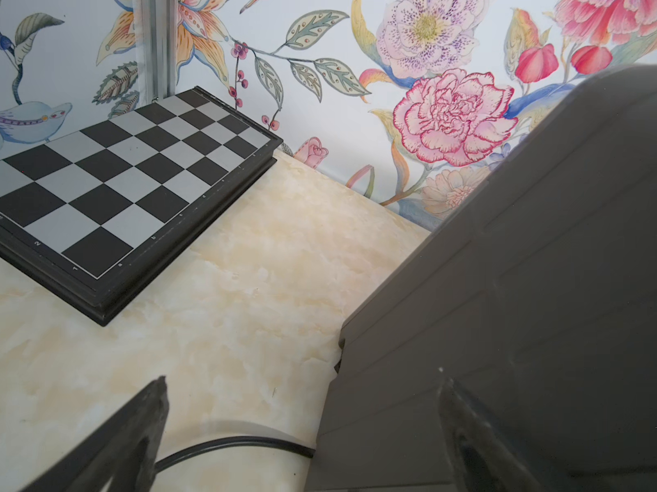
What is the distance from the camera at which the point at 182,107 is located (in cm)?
35.8

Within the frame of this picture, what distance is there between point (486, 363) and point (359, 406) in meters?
0.11

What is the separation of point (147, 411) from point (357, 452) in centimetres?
13.5

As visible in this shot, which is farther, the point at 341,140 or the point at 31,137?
the point at 341,140

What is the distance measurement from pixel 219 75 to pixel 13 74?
0.814ft

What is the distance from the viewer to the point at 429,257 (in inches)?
7.47

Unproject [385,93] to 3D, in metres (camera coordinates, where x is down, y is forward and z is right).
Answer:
(-0.206, 0.402, 0.079)

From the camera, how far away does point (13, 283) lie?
0.20 metres

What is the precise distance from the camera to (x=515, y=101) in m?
0.38

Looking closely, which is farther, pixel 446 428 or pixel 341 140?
pixel 341 140

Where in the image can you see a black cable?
(233, 442)

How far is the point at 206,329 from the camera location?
0.24 metres

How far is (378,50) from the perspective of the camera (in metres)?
0.37

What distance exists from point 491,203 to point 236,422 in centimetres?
22.8

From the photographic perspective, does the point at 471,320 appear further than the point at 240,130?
No

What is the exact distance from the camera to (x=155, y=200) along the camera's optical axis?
0.845 ft

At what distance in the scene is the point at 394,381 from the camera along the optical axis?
169mm

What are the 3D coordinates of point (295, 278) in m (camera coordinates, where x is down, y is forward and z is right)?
(0.035, 0.320, -0.041)
